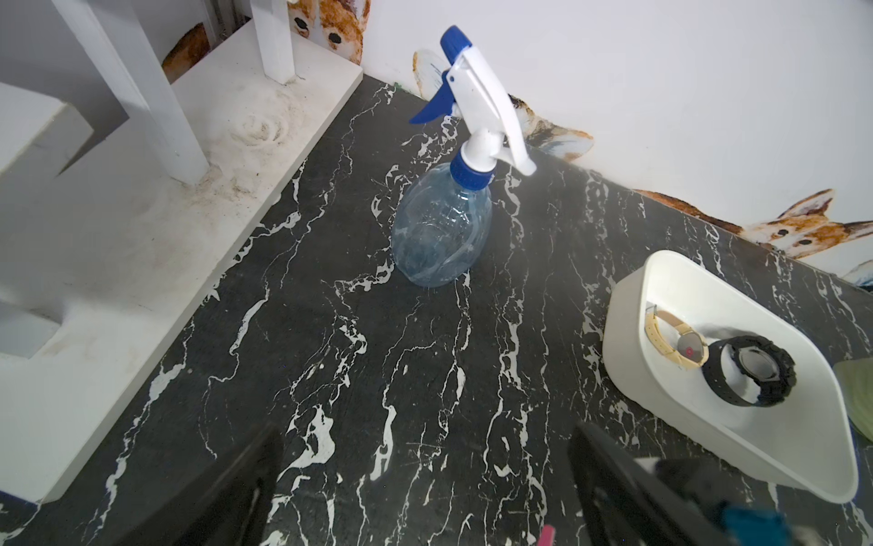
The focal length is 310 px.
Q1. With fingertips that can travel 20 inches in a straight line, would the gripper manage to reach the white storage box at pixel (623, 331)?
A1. yes

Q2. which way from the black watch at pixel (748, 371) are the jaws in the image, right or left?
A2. left

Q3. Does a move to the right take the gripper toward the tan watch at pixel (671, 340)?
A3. yes

